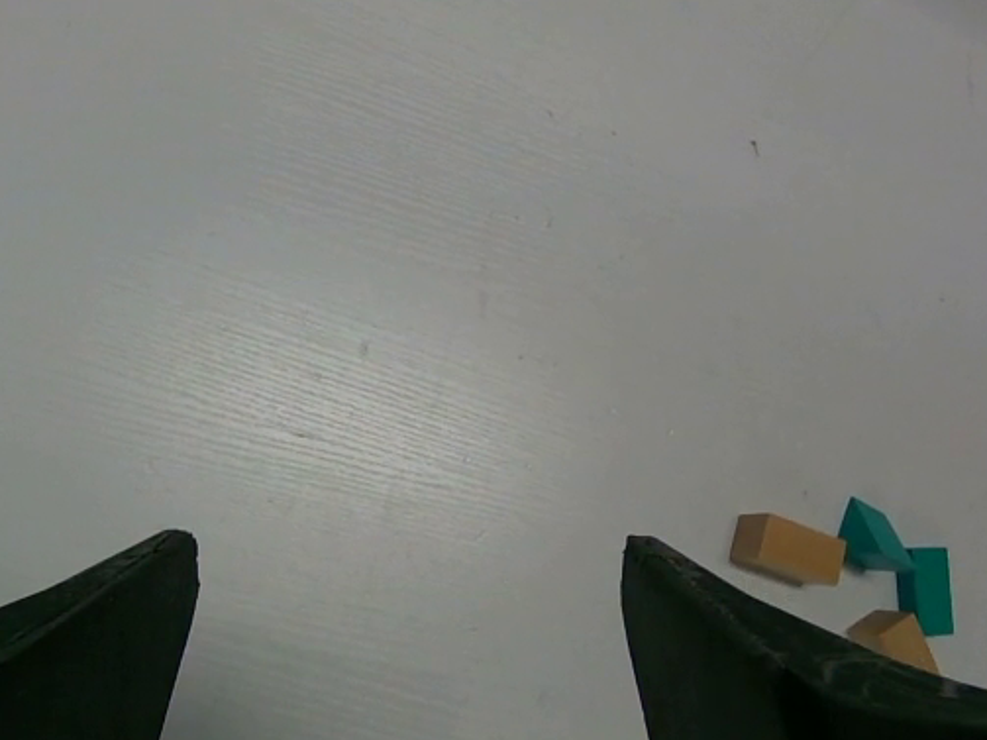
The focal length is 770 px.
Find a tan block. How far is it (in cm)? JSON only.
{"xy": [776, 546], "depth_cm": 39.0}
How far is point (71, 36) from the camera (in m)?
0.35
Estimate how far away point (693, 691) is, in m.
0.11
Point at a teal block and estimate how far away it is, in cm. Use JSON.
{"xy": [876, 550], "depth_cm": 40.5}
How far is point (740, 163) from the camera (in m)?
0.43
